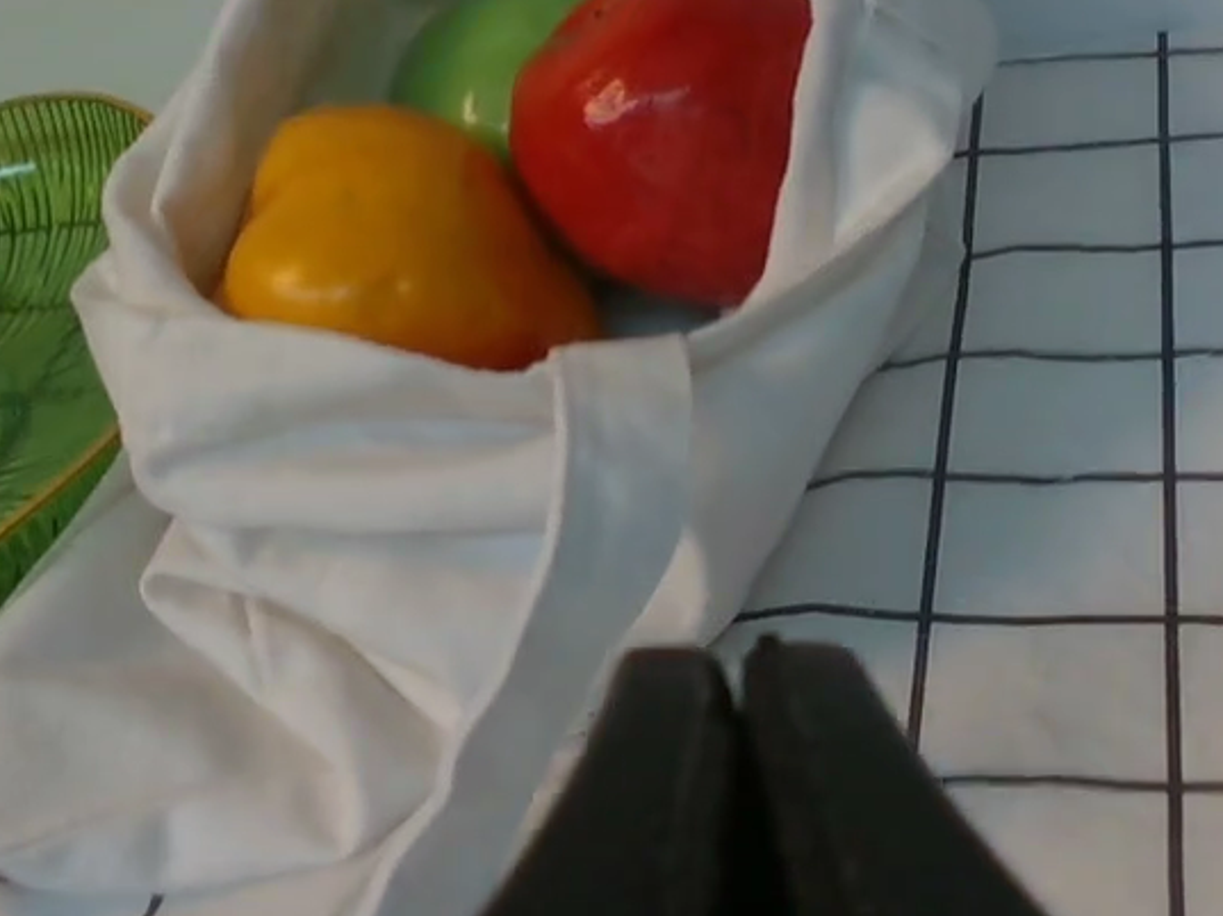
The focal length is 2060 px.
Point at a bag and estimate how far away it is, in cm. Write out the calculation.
Pixel: (285, 675)
Opposite edges: (107, 182), (758, 567)
Size in pixels = √((758 - 107)² + (567 - 182)²) = 756 px
True size ≈ 16.2 cm
Distance = focal length · true size / size in pixels = 2060 · 16.2 / 756 = 44.1 cm
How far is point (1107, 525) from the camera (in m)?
0.432
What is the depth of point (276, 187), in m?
0.433
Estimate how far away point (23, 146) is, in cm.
58.5
